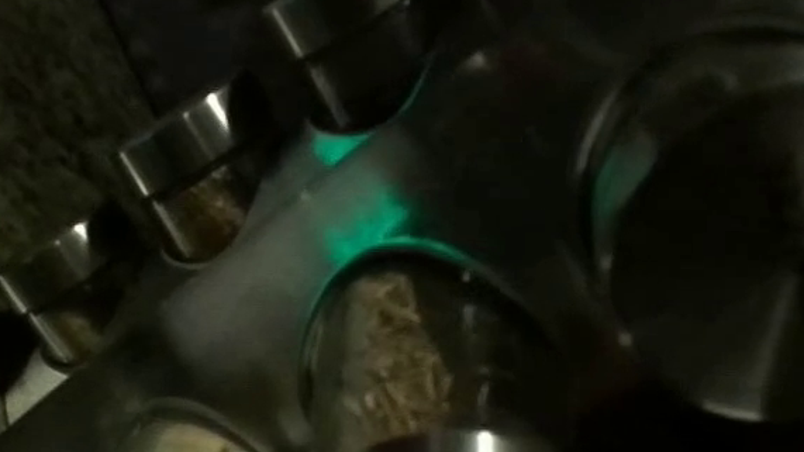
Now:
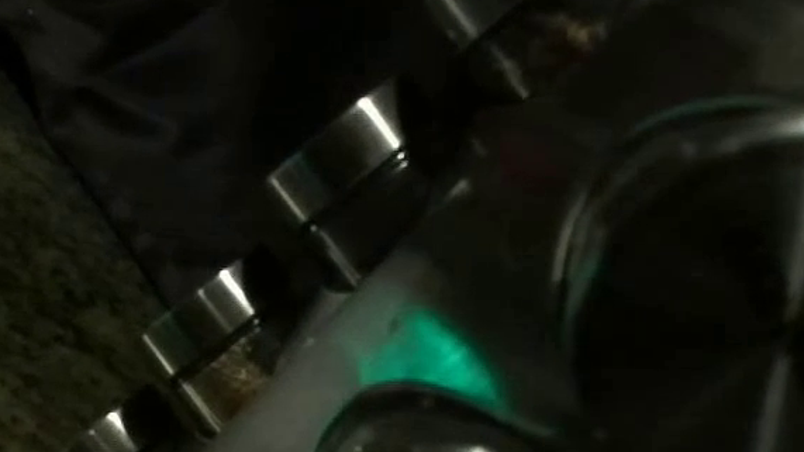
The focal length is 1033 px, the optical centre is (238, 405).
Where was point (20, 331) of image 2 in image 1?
[26, 145]
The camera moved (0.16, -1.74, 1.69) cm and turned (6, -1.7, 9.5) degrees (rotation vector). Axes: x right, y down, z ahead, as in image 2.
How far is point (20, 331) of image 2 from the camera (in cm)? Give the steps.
In image 1: (26, 145)
Lens distortion: small
Corrected for the turn = (26, 145) rotated by (-6, 1.7, -9.5) degrees = (31, 293)
Shift in y = 293 - 331 = -38 px
Pixels from centre = 293 - 405 = -112 px
Depth = (focal length * move down - pixels from centre * move ahead) / shift = (1033 * (-1.74) - (-112) * 1.69) / (-38) = (-1797.42 - (-189.28)) / (-38) = -1608.14 / (-38) = 42.3 cm
